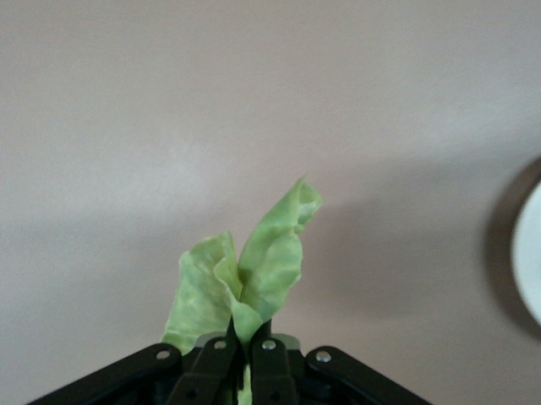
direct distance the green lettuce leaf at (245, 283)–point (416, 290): 0.230 m
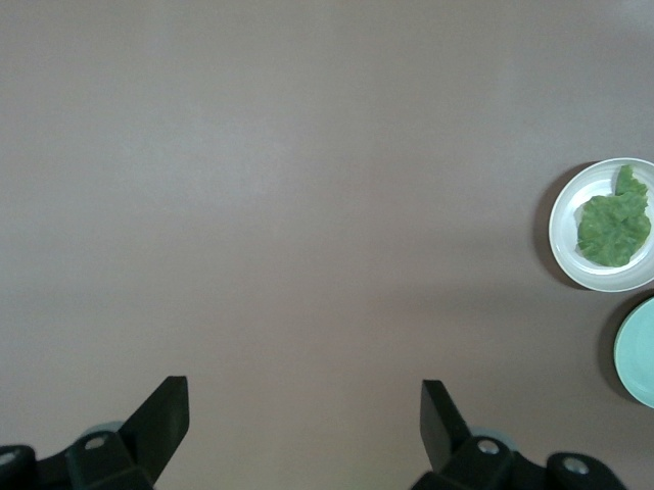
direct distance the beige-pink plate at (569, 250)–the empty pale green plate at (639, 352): 0.201 m
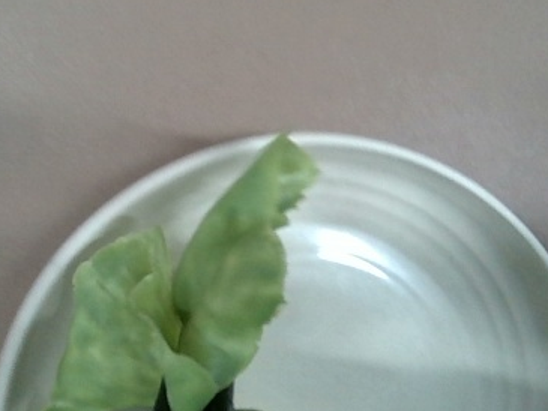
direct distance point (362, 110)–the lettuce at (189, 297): 0.101 m
